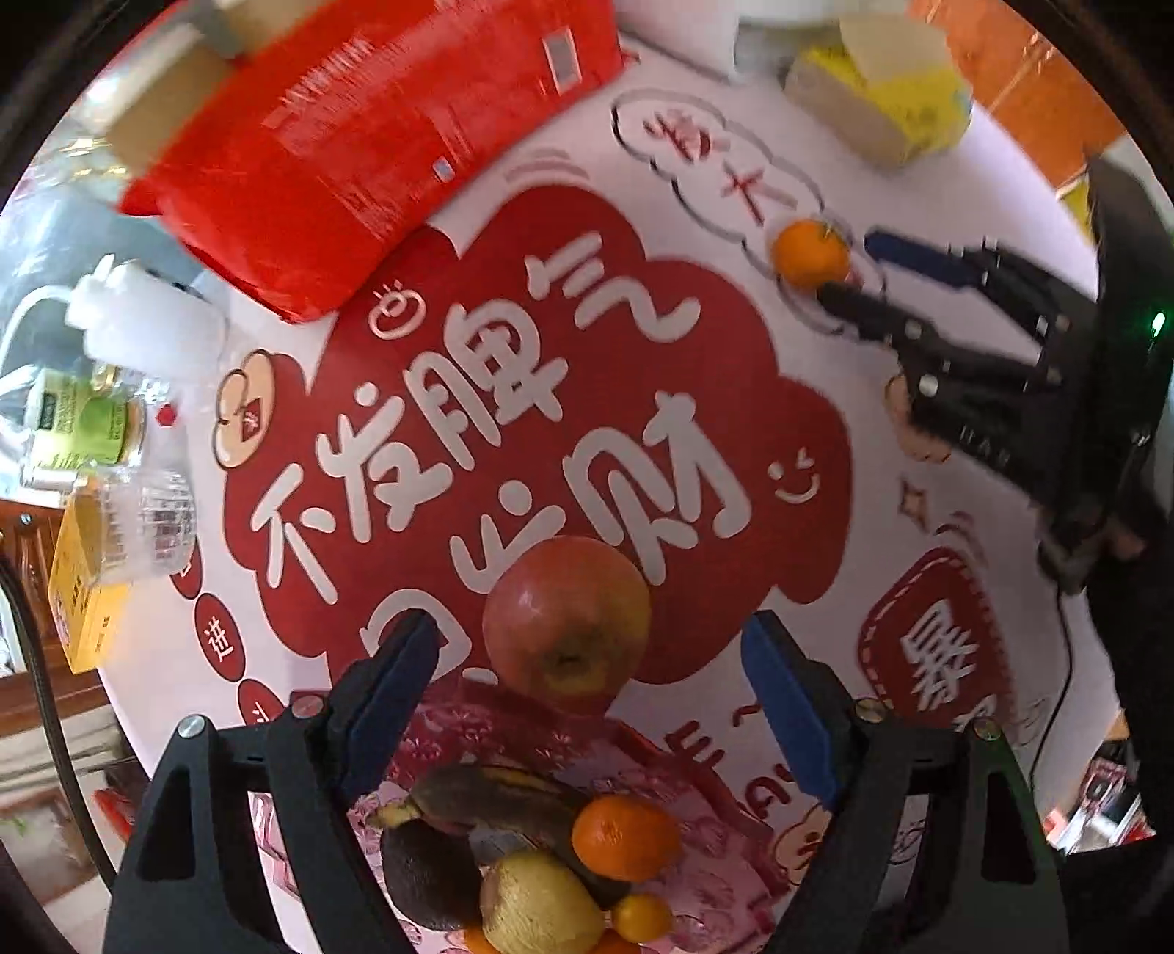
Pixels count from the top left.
> Please work out how wide the red-yellow apple located at (567, 615) is.
6 cm
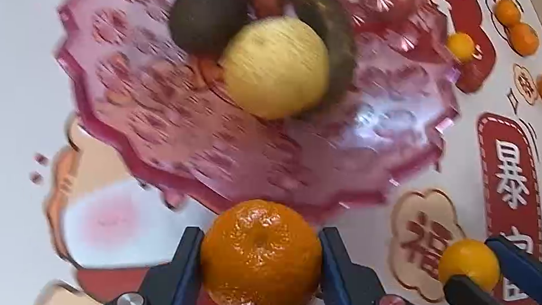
> Please work out how wide the yellow pear located at (274, 67) is.
6 cm
